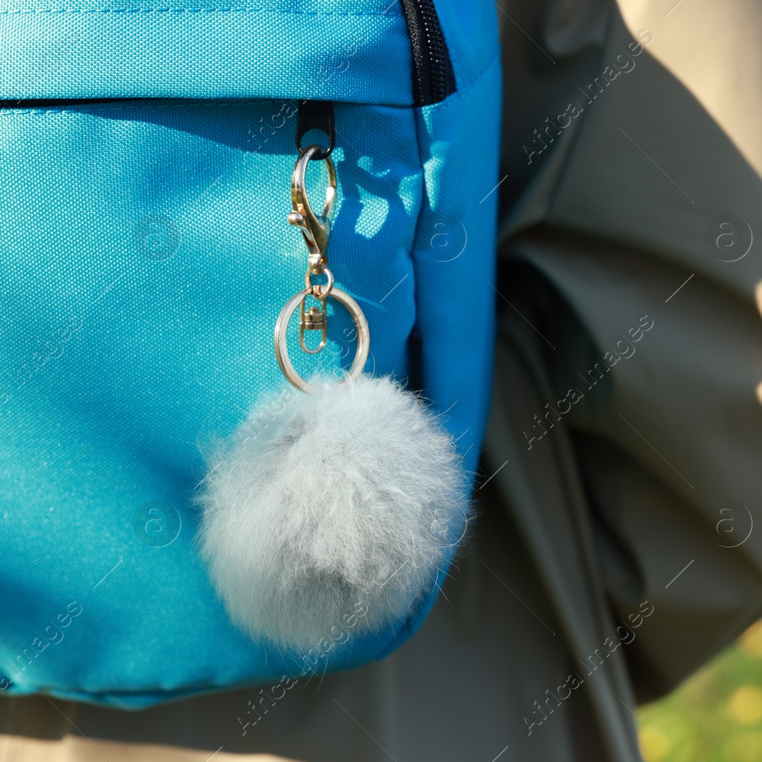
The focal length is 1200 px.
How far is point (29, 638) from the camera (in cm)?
40.4
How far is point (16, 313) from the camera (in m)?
0.381
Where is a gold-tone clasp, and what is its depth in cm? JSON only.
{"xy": [306, 213], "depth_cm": 36.7}
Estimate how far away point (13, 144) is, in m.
0.374
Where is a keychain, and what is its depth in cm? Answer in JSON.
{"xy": [328, 482], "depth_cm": 34.7}
